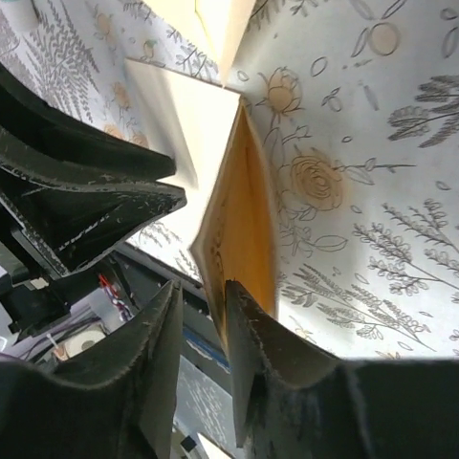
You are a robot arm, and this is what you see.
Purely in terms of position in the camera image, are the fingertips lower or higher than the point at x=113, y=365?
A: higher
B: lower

A

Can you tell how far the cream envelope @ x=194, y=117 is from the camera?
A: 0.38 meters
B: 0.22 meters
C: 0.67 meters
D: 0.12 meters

B

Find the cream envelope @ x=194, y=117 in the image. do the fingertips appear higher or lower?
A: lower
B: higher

A

